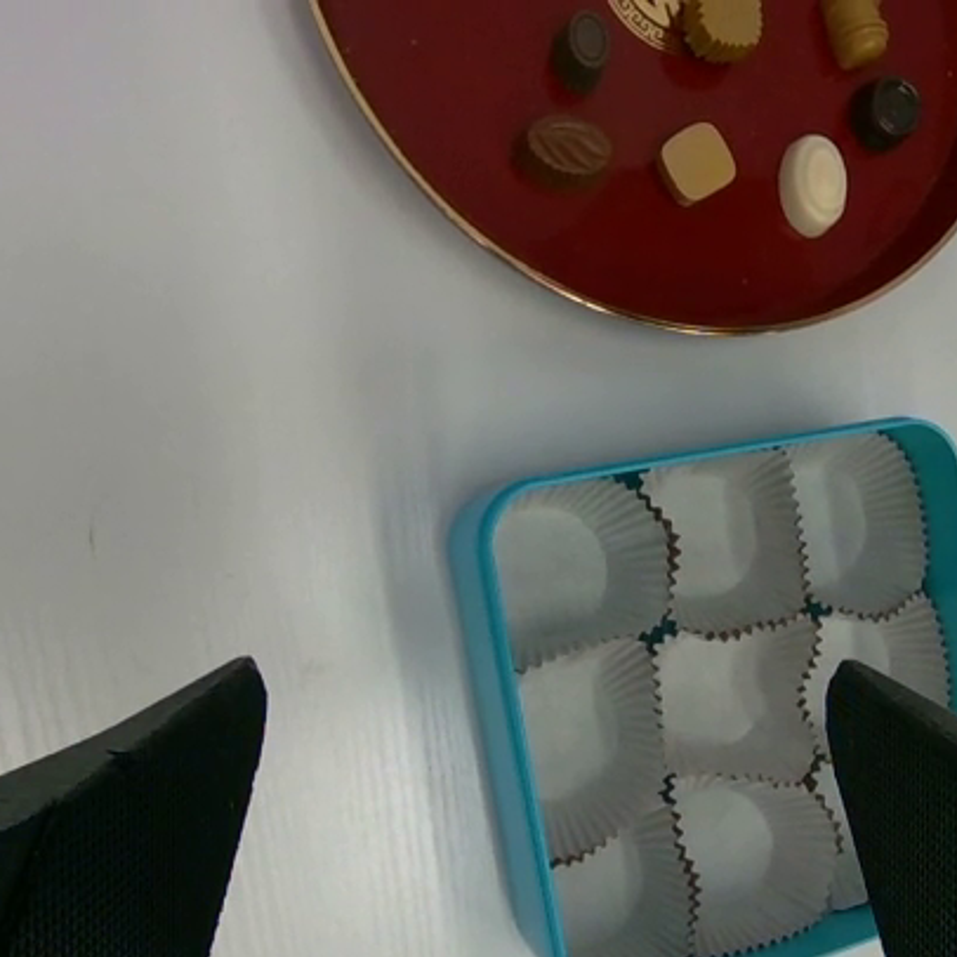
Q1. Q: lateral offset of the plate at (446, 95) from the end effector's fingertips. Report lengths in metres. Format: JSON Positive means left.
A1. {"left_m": 0.037}

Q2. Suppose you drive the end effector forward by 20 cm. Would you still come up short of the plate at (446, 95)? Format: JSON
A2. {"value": true}

